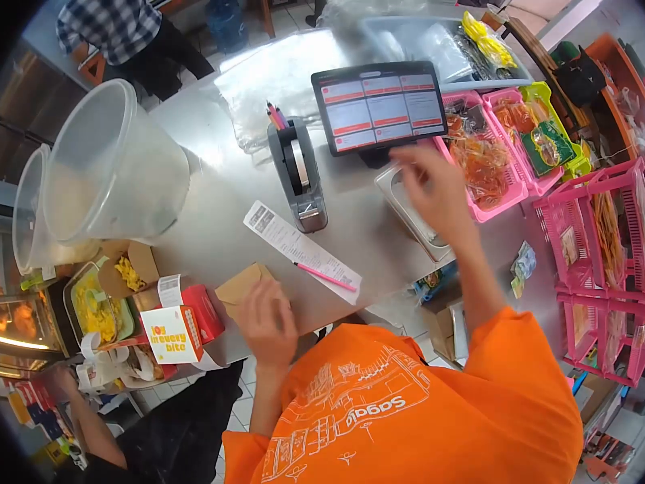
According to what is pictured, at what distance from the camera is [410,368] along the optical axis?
0.861 ft

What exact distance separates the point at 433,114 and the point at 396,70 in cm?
11.4

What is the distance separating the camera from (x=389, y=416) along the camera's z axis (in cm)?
19.7

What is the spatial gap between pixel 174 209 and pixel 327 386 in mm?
468

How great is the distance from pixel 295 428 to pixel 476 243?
1.099 ft

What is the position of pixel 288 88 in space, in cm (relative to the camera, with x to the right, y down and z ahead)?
(-7.9, -33.2, 46.3)

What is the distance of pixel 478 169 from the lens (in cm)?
45.0

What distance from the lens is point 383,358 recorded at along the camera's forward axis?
316mm

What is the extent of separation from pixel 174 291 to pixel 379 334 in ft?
1.315

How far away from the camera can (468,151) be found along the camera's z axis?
0.457 metres

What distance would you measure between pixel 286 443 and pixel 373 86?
22.32 inches

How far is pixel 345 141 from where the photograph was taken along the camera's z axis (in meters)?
0.414

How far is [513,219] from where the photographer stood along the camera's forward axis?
0.493 meters

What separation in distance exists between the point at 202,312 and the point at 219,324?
0.165 ft

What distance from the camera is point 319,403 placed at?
29.8 cm

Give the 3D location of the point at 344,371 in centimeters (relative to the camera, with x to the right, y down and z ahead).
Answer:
(2.9, 18.9, 32.5)

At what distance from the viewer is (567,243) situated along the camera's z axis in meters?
0.459

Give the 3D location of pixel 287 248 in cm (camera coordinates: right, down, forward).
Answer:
(-6.8, 1.3, 48.1)
